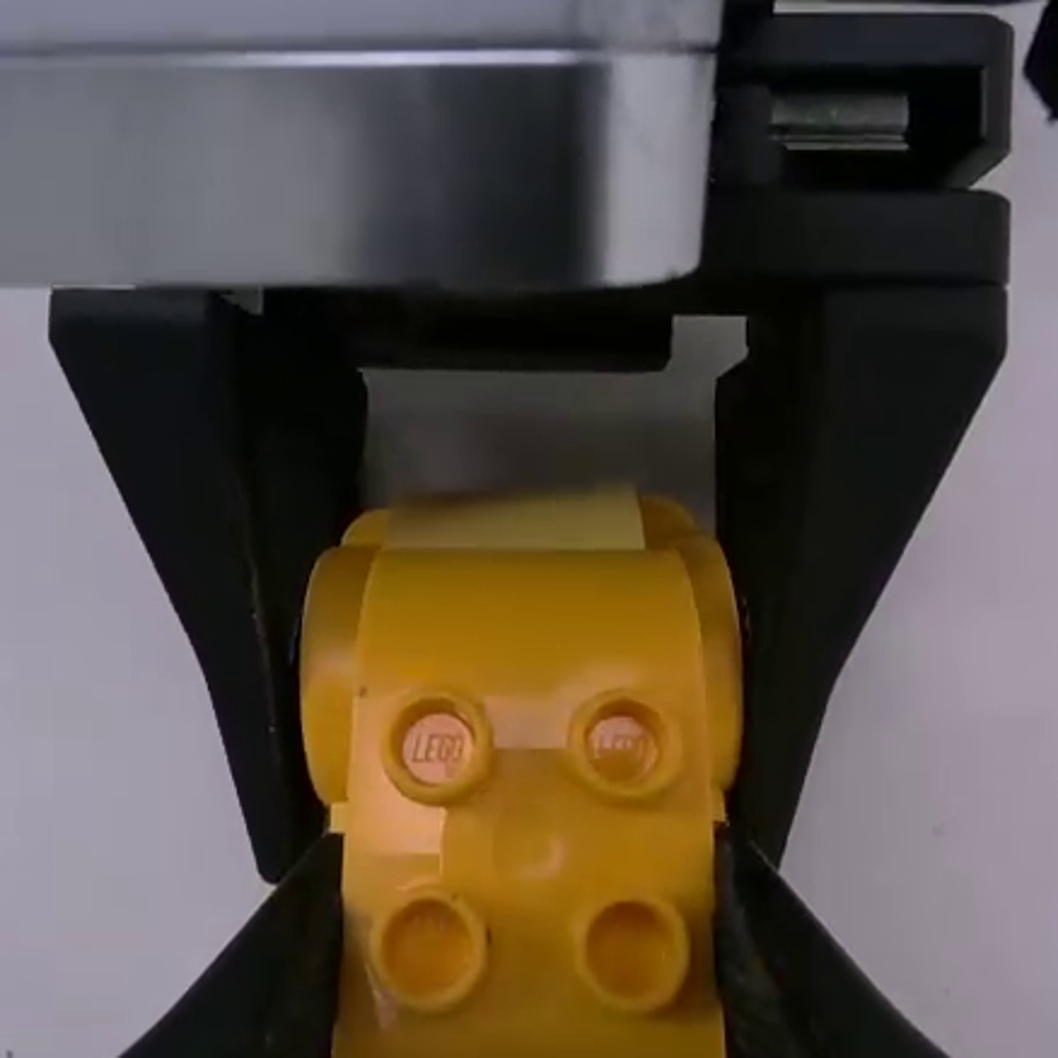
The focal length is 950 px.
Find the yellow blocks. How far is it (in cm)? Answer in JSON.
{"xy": [530, 793], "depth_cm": 8.5}
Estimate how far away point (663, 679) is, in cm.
8.8
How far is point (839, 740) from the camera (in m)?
0.142
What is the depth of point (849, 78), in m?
0.093
